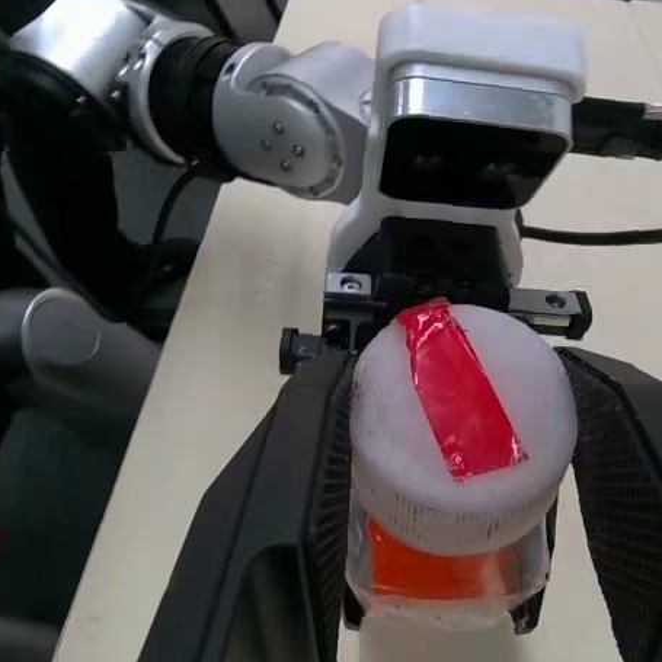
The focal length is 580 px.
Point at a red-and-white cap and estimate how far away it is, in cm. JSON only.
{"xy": [460, 416], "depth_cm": 8.7}
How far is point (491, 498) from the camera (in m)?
0.08
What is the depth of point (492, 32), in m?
0.12
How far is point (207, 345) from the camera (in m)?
0.32
